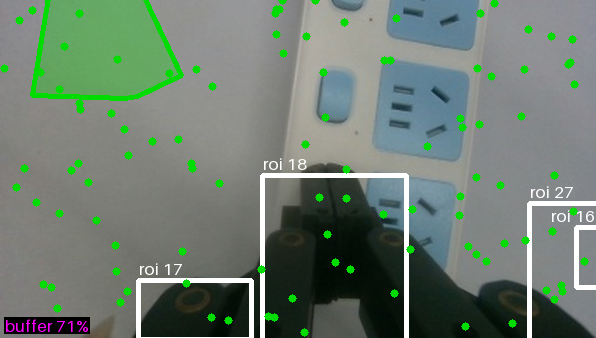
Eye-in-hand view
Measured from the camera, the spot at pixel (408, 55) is 11.3 cm away.
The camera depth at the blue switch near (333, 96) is 10.9 cm.
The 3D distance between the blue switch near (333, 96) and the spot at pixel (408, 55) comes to 3.3 cm.
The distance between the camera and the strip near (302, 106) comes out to 11.0 cm.
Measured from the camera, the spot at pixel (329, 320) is 12.3 cm away.
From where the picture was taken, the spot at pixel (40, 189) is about 13.0 cm away.
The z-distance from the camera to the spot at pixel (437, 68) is 11.4 cm.
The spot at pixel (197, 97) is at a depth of 13.5 cm.
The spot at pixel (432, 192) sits 11.3 cm from the camera.
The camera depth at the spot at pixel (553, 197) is 14.9 cm.
